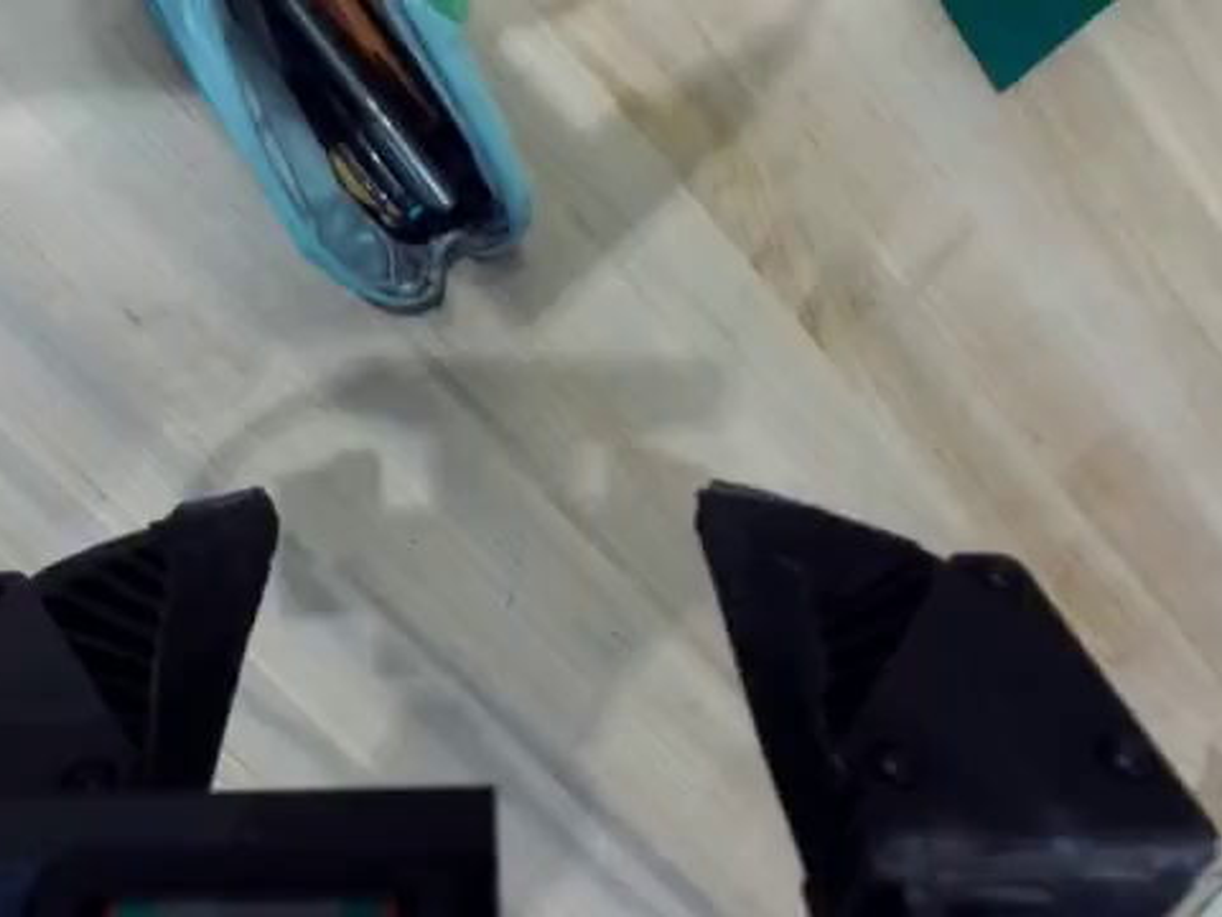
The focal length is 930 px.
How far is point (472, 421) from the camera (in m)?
0.409
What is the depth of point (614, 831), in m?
0.441
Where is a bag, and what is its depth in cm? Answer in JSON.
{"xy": [342, 85], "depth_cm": 34.4}
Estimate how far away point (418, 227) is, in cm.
35.9
